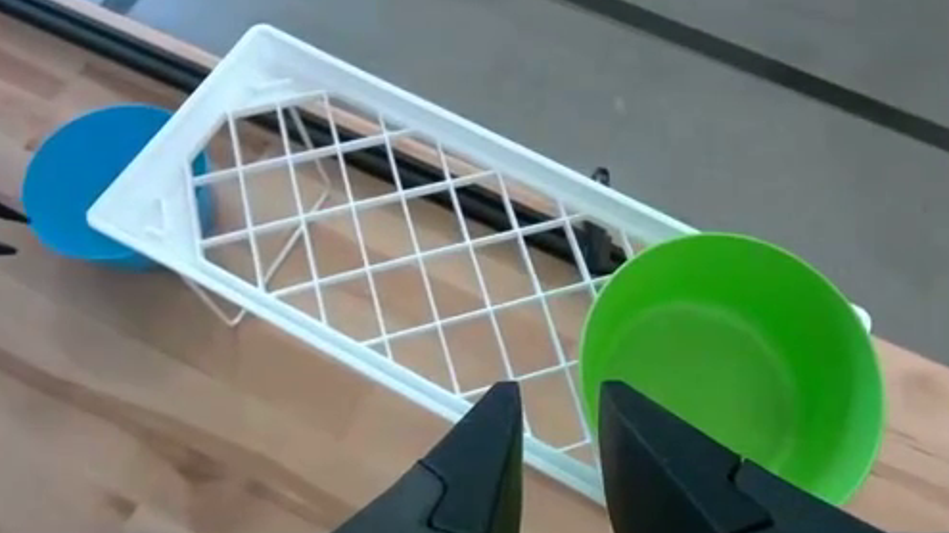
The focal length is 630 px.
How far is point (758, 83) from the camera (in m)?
1.575
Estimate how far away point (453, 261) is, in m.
0.456
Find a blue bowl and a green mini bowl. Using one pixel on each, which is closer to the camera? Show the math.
Blue bowl: at (81, 158), depth ≈ 43.9 cm
Green mini bowl: at (723, 328), depth ≈ 28.0 cm
Comparison: 28.0 < 43.9
Answer: green mini bowl
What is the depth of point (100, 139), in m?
0.441
